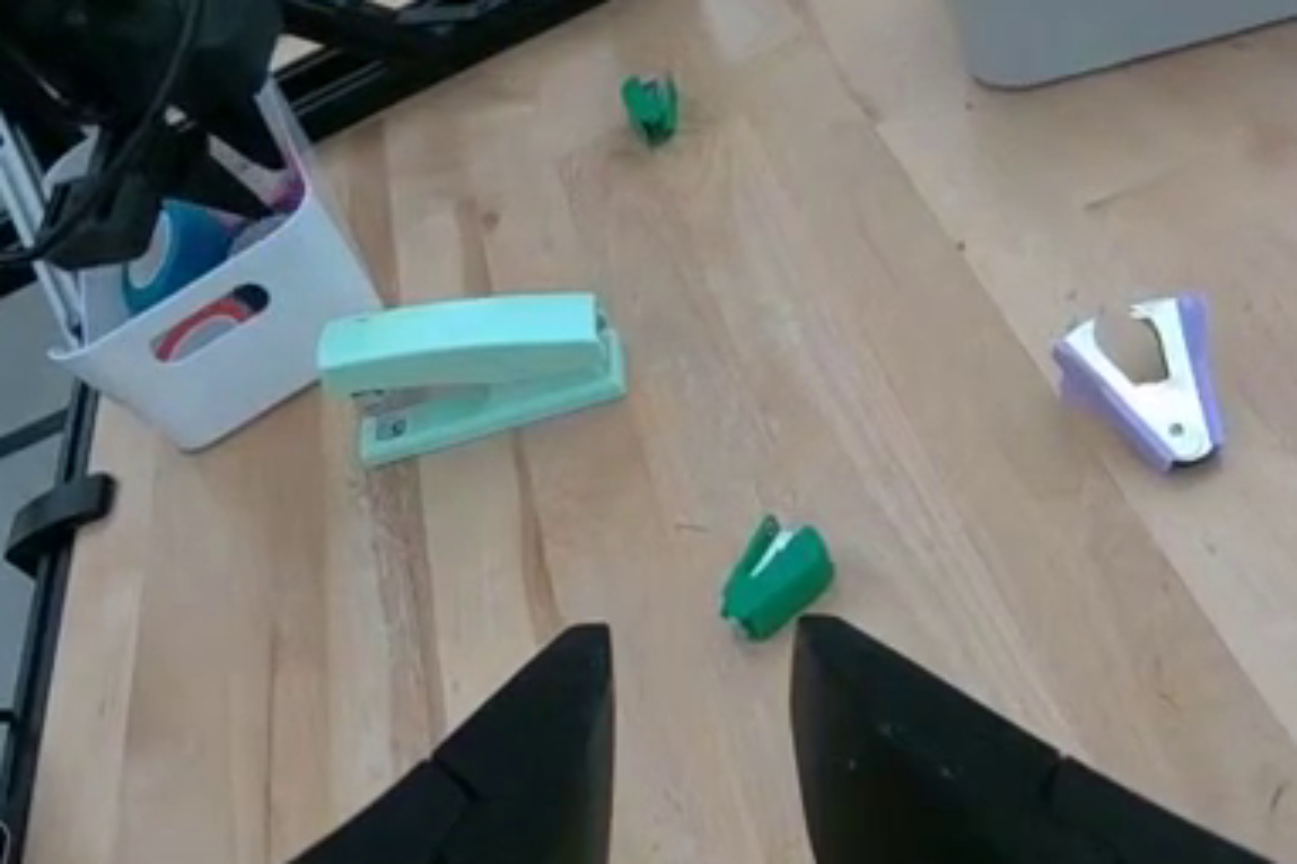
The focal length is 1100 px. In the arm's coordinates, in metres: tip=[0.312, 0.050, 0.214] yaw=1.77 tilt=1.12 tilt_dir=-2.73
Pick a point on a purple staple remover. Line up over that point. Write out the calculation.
Purple staple remover: pixel (1163, 411)
Spot straight below the gripper: below the image
Error right in the image ≈ 0.092 m
Error up in the image ≈ 0.174 m
Image right, in the arm's axes = (cos(yaw), sin(yaw)) = (cos(1.77), sin(1.77)) = (-0.198, 0.980)
Image up, in the arm's axes = (-sin(yaw), cos(yaw)) = (-0.980, -0.198)
Move = error right × image right + error up × image up = 0.092 × (-0.198, 0.980) + 0.174 × (-0.980, -0.198) = (-0.189, 0.056) m
New position = tip + move = (0.312, 0.050) + (-0.189, 0.056) = (0.123, 0.106) m
Distance to move = √((-0.189)² + 0.056²) = 0.197 m
Lined up to begin with (within 0.02 m)? 0.197 ≥ 0.02, so no
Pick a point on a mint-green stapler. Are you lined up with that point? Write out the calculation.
Mint-green stapler: pixel (469, 367)
Spot straight below the gripper: below the image
Error right in the image ≈ -0.134 m
Error up in the image ≈ 0.255 m
Image right, in the arm's axes = (cos(yaw), sin(yaw)) = (cos(1.77), sin(1.77)) = (-0.198, 0.980)
Image up, in the arm's axes = (-sin(yaw), cos(yaw)) = (-0.980, -0.198)
Move = error right × image right + error up × image up = -0.134 × (-0.198, 0.980) + 0.255 × (-0.980, -0.198) = (-0.223, -0.182) m
New position = tip + move = (0.312, 0.050) + (-0.223, -0.182) = (0.089, -0.132) m
Distance to move = √((-0.223)² + (-0.182)²) = 0.288 m
Lined up (within 0.02 m)? 0.288 ≥ 0.02, so no
